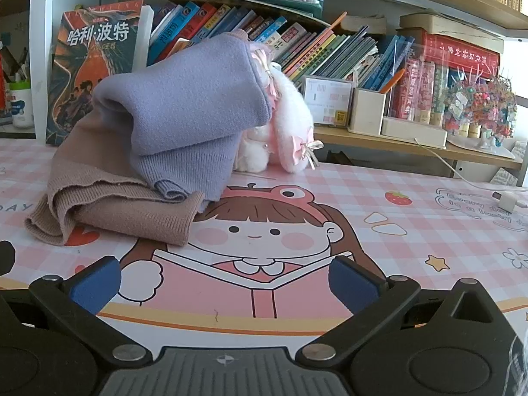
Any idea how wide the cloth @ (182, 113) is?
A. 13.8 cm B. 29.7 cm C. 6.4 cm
A
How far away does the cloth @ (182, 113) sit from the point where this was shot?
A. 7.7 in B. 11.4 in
B
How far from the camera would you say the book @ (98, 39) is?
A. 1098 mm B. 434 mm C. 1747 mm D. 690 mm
B
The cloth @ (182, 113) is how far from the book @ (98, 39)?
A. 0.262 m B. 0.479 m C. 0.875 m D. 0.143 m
A
